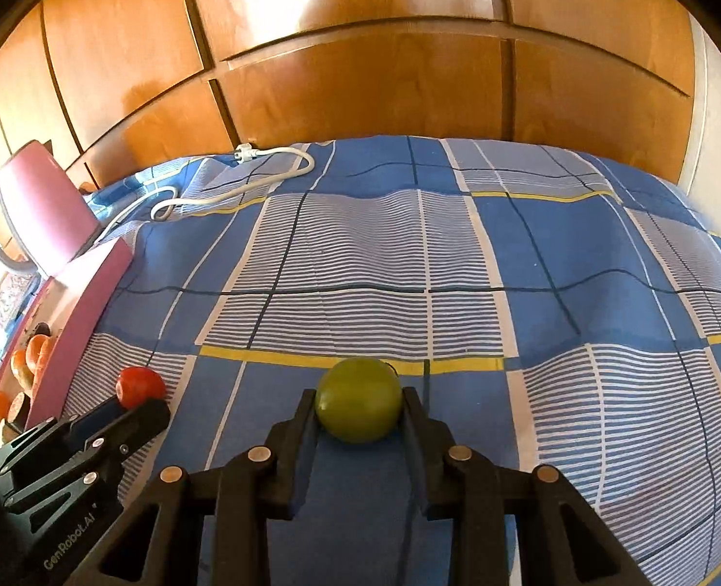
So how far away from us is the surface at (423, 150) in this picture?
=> 11.4 inches
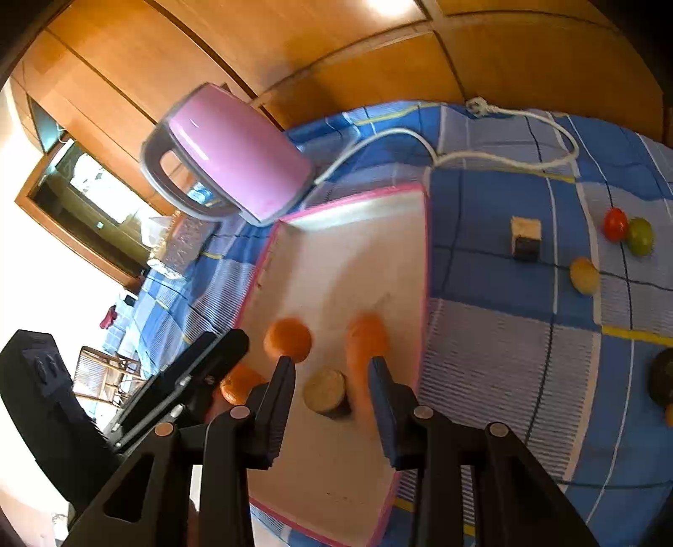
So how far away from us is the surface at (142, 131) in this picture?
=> 22.8 inches
